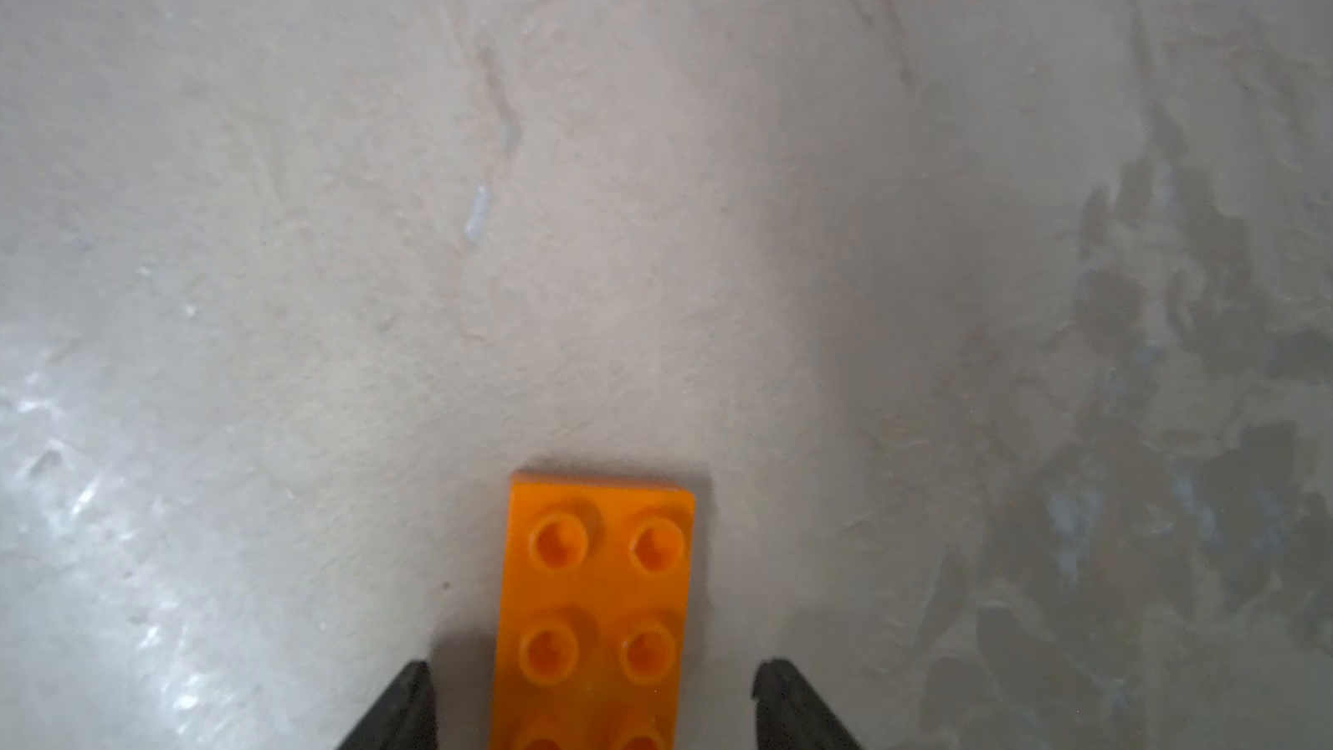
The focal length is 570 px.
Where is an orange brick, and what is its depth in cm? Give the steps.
Position in the image: (599, 538)
Edges: (495, 679), (678, 696)
Apparent size = √((678 - 495)² + (696 - 679)²) = 184 px
Real size ≈ 3.1 cm
Distance from the camera = focal length · real size / apparent size = 570 · 3.1 / 184 = 9.6 cm
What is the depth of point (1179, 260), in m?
0.130
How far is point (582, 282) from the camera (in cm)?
10.4
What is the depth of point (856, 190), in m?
0.114
